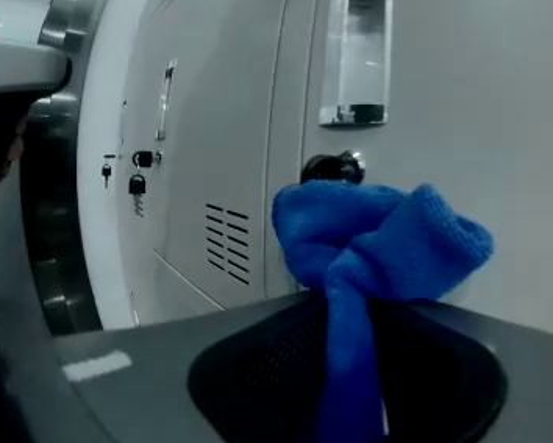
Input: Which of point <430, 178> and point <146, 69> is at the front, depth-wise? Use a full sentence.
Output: Weighing point <430, 178> against point <146, 69> for camera distance, the nearer is point <430, 178>.
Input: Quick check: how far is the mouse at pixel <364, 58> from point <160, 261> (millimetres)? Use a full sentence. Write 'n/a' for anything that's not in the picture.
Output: n/a
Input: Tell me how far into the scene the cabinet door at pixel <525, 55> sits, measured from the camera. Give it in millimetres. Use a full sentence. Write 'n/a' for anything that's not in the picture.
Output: Measured from the camera, the cabinet door at pixel <525, 55> is 46 millimetres away.
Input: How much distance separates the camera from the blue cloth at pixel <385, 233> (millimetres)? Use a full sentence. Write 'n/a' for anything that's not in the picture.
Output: The depth of the blue cloth at pixel <385, 233> is 83 millimetres.
